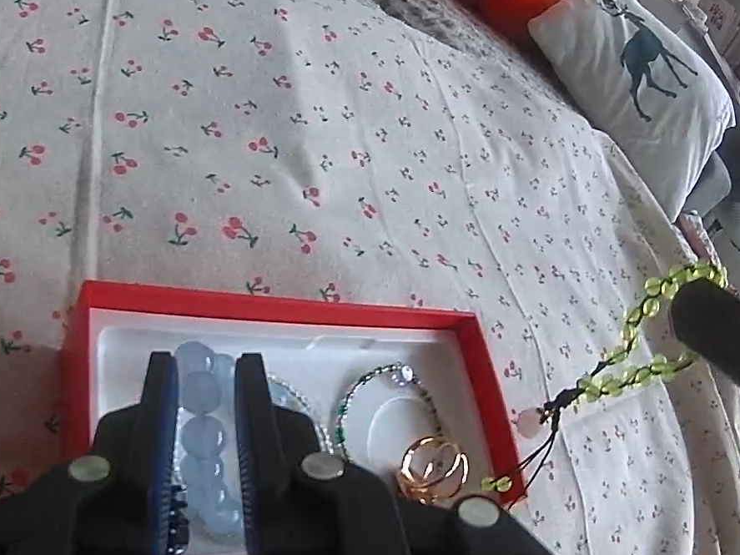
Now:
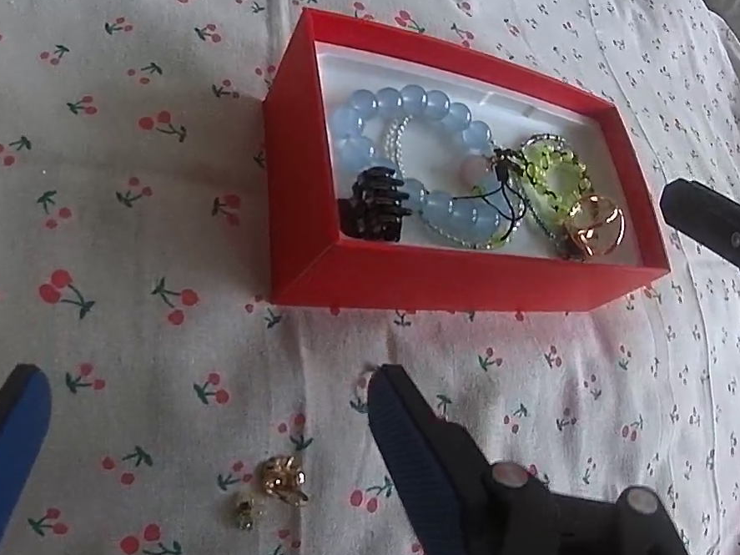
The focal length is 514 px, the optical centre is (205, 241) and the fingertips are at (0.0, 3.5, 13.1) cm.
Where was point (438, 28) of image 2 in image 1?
[273, 235]
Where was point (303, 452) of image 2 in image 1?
out of view
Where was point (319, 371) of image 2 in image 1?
out of view
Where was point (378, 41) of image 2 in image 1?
[174, 301]
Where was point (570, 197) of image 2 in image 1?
[410, 441]
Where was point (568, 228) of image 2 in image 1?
[404, 479]
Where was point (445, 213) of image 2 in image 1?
[232, 522]
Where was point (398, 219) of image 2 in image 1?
[180, 528]
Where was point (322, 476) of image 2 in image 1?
out of view
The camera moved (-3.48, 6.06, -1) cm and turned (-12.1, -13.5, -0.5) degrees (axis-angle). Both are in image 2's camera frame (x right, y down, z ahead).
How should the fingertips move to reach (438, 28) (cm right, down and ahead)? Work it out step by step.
Match in image 1: (273, 235)
Lens distortion: too large to triangulate
Depth by eye ≈ 24.1 cm
Right of the camera ≈ 12.6 cm
Down from the camera ≈ -11.5 cm
Offset = (right, down, depth) − fingertips = (12.6, -11.5, 24.1) − (0.0, 3.5, 13.1) = (12.6, -15.0, 11.0) cm
Between the fingers? no
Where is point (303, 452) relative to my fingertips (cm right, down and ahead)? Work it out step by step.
Match in image 1: out of view, so can't triangulate
Depth by eye ≈ 15.6 cm
Right of the camera ≈ 3.2 cm
Down from the camera ≈ 6.9 cm
Offset = (right, down, depth) − fingertips = (3.2, 6.9, 15.6) − (0.0, 3.5, 13.1) = (3.2, 3.4, 2.5) cm
Between the fingers? no
